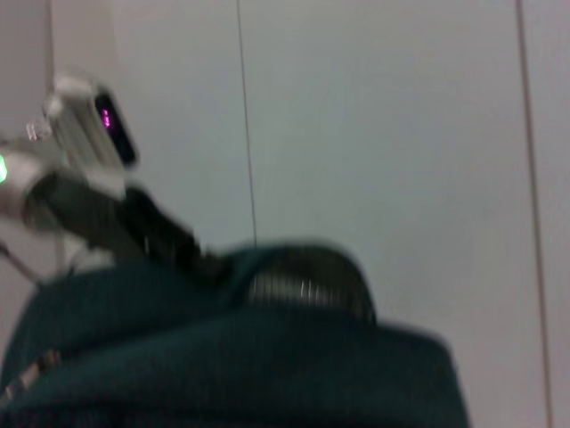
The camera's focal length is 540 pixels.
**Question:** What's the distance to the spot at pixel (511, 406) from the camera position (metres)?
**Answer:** 0.450 metres

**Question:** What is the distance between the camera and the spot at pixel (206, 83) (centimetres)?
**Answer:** 73.7 centimetres

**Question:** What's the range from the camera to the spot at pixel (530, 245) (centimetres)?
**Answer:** 42.7 centimetres

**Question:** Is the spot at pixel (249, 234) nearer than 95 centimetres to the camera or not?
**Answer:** yes

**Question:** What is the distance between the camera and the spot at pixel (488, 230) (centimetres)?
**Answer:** 45.0 centimetres

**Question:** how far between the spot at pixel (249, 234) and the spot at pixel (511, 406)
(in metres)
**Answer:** 0.359 metres

